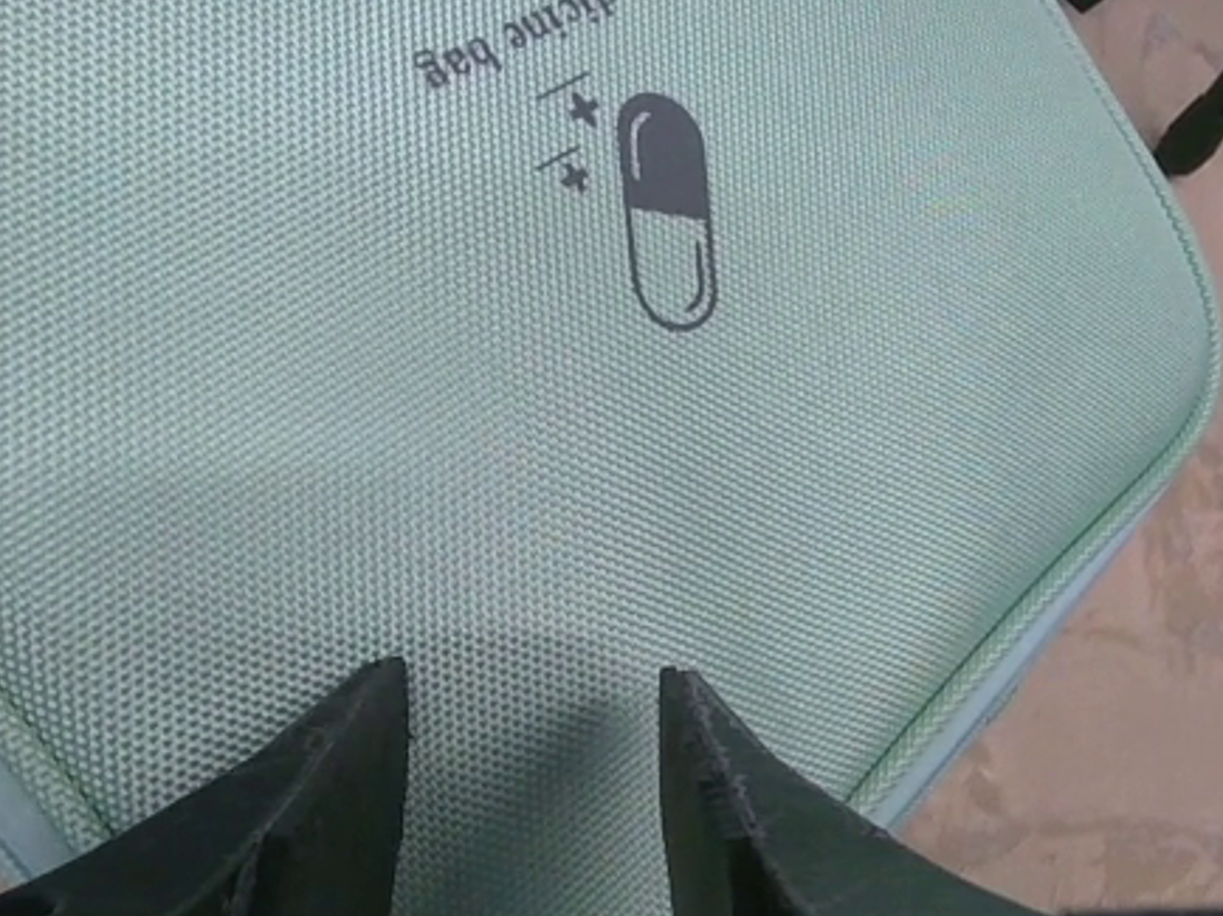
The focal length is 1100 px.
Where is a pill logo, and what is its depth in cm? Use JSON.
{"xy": [663, 156], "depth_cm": 18.0}
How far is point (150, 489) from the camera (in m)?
0.140
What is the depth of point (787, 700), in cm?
17.7
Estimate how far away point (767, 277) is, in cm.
18.6
